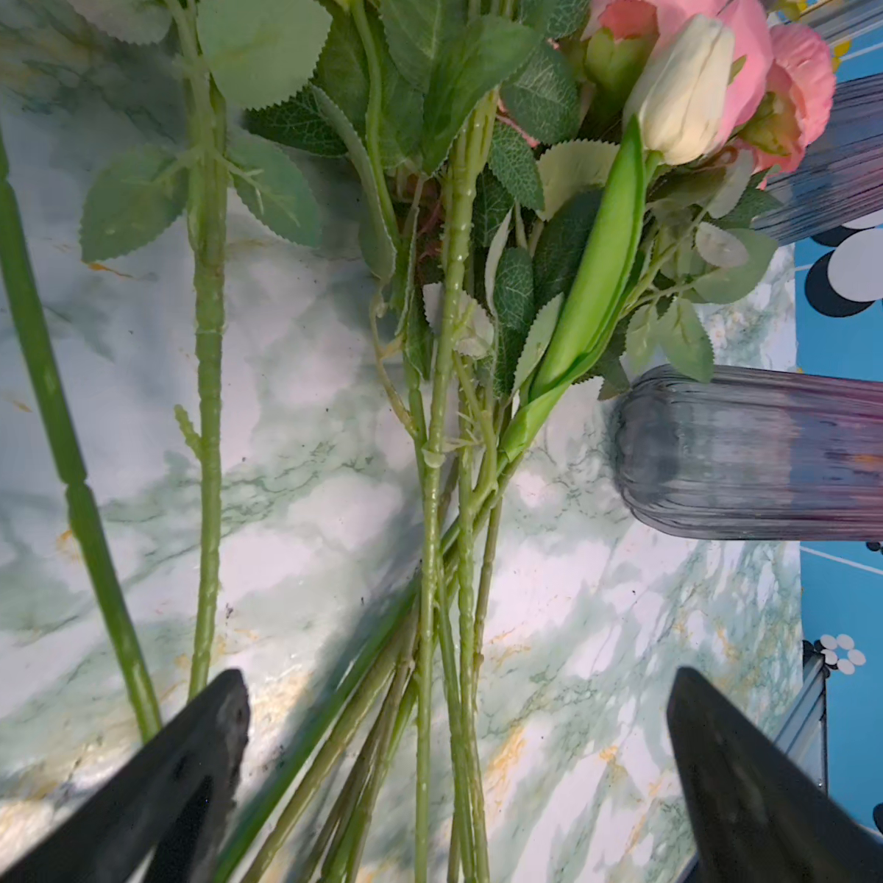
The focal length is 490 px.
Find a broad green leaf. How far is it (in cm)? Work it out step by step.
Location: (260, 38)
Opposite edges: (204, 54), (319, 54)
Size in the image = 319 - 204 = 115 px
True size ~ 3.2 cm
Depth = focal length * true size / size in the image = 490 * 3.2 / 115 = 13.6 cm
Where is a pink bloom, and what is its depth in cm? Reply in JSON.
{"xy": [756, 65], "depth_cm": 21.7}
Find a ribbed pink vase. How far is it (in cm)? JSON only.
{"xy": [761, 455], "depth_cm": 25.3}
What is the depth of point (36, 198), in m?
0.129
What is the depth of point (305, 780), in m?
0.172
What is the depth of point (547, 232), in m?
0.195
